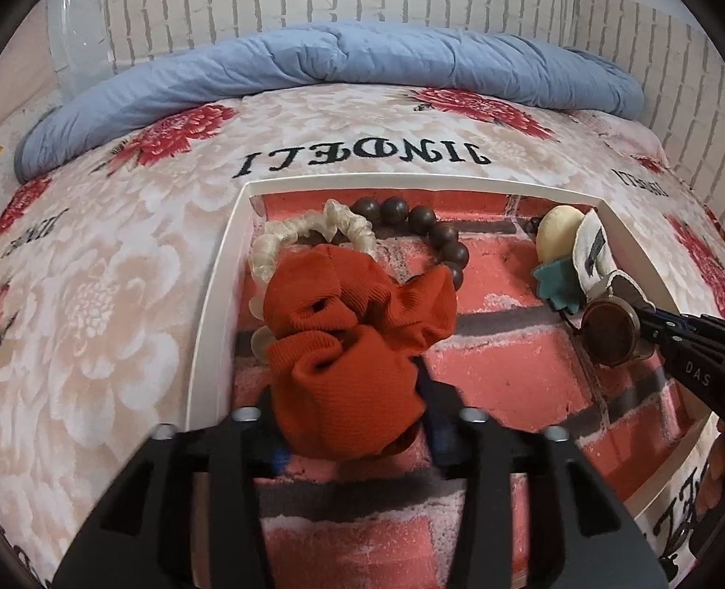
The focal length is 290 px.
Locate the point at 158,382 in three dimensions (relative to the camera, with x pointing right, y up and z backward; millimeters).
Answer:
(-110, -48, -122)

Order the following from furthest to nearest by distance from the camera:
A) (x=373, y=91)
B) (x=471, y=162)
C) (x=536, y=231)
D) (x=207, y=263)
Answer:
(x=373, y=91) > (x=471, y=162) > (x=536, y=231) > (x=207, y=263)

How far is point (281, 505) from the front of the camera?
9.3 centimetres

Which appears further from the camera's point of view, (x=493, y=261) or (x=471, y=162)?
(x=471, y=162)

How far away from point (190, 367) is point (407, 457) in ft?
0.381

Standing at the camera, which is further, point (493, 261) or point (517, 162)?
point (517, 162)

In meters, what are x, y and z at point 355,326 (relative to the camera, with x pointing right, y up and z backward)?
(-0.002, -0.010, -0.093)

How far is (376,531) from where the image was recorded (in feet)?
0.290

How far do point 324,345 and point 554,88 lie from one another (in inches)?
32.63

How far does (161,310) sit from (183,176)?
0.601 ft

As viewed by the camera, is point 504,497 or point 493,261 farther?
point 493,261

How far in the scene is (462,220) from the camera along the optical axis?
0.674ft

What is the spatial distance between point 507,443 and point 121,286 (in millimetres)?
241

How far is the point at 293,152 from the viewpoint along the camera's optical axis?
10.60 inches

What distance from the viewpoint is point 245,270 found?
0.539ft

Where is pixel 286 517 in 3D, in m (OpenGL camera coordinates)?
(-0.031, -0.093, -0.090)

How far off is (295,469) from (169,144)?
0.450 m

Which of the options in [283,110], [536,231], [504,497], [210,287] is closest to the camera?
[504,497]

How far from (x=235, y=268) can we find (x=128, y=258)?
122 mm

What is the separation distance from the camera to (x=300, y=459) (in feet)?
0.350

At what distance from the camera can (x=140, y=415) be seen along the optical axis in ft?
0.357

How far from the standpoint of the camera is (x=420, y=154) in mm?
275

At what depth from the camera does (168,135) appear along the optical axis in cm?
33.8
